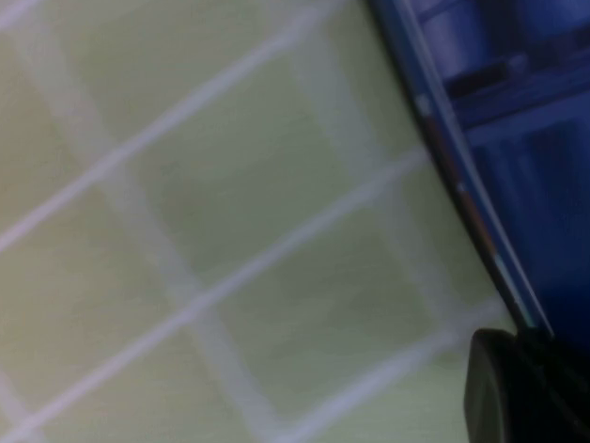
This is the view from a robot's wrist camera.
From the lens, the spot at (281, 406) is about 6.1 inches away.
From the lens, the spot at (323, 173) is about 5.9 inches away.
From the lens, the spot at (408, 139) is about 5.6 inches away.
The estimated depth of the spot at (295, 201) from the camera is 5.9 inches.
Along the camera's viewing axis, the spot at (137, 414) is 6.2 inches out.
